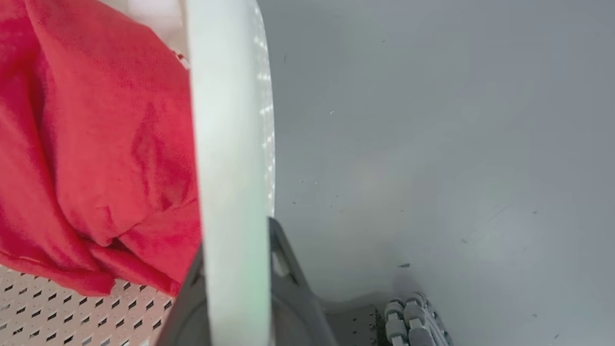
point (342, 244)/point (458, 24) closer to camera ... point (458, 24)
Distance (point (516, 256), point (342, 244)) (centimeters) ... 19.0
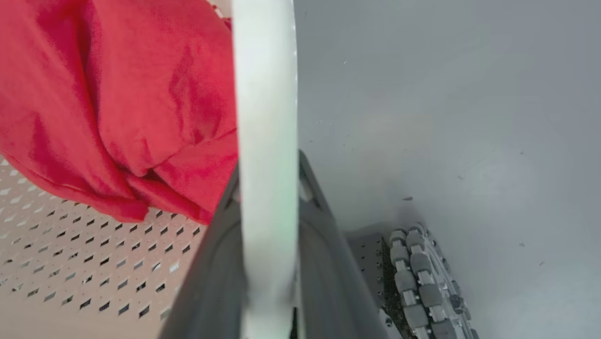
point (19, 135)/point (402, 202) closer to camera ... point (19, 135)
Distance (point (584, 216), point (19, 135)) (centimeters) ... 59.2
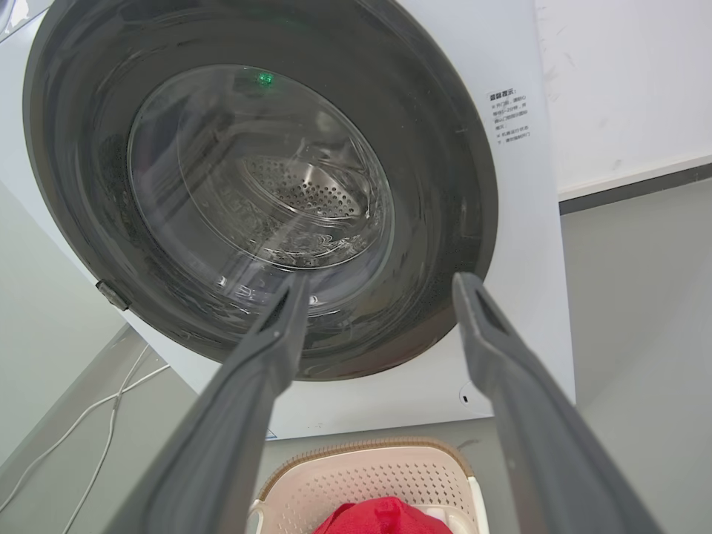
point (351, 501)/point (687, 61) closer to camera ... point (351, 501)
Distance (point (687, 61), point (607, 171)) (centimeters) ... 27.6
